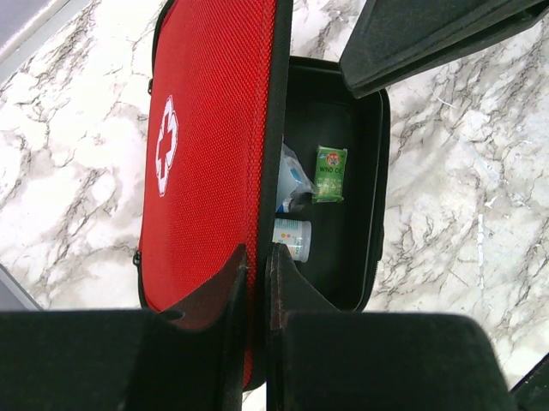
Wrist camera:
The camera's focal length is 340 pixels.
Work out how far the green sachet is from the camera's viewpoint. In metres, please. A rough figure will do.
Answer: 0.38 meters
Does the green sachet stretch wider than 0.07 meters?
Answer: Nope
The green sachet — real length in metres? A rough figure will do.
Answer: 0.06 meters
